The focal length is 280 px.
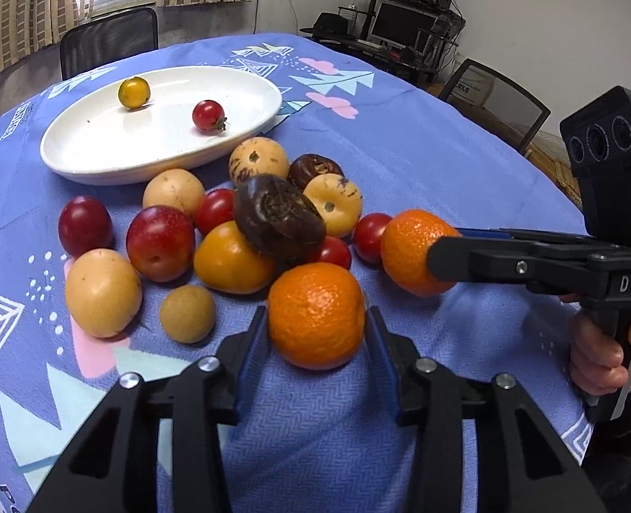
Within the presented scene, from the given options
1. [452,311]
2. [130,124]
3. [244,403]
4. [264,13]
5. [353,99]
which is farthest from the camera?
[264,13]

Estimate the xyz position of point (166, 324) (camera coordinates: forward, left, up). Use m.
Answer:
(0.108, 0.067, -0.031)

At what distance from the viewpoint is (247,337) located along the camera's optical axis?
0.309 feet

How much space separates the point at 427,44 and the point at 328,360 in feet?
5.505

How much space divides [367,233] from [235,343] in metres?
0.098

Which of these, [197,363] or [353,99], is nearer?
[197,363]

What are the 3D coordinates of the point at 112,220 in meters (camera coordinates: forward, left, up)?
(0.153, 0.142, 0.023)

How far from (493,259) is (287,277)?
8.5 cm

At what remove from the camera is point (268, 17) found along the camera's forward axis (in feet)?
3.539

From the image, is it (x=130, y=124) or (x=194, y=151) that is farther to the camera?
(x=130, y=124)

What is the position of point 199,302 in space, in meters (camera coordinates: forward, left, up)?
(0.115, 0.052, -0.021)

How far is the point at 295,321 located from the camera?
0.335ft

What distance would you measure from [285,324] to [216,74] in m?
0.336

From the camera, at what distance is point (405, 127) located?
1.007ft

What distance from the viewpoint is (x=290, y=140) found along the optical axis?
243 mm

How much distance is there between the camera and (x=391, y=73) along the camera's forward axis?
106.5cm

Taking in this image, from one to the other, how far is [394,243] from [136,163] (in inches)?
6.20

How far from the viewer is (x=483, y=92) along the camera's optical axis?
1.068 meters

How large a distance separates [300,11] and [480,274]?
5.884ft

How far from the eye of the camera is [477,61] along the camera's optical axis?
43.21 inches

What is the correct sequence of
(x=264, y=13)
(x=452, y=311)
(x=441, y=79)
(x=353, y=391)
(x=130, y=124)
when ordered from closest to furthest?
(x=353, y=391) → (x=452, y=311) → (x=130, y=124) → (x=264, y=13) → (x=441, y=79)

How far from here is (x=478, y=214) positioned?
226 mm

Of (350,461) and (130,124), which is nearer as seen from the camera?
(350,461)
